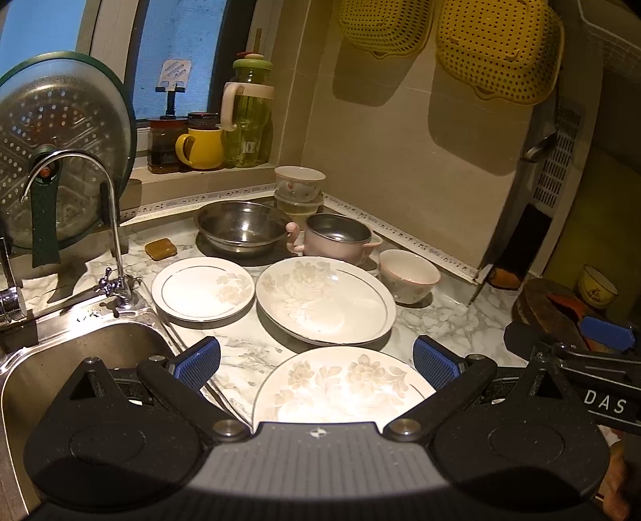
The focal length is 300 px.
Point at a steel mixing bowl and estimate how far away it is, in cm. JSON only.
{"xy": [244, 228], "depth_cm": 59.1}
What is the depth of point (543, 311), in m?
0.45
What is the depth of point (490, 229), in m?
0.47
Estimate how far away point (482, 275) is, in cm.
53.6
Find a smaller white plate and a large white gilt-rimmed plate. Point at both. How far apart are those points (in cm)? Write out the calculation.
Smaller white plate: pixel (202, 288), depth ≈ 43.1 cm
Large white gilt-rimmed plate: pixel (324, 301), depth ≈ 46.4 cm
Offset in the image plane ≈ 18.6 cm
Depth offset = 46.4 − 43.1 = 3.3 cm
Straight-line distance = √(offset in the image plane² + depth offset²) = √(18.6² + 3.3²) = 18.9 cm
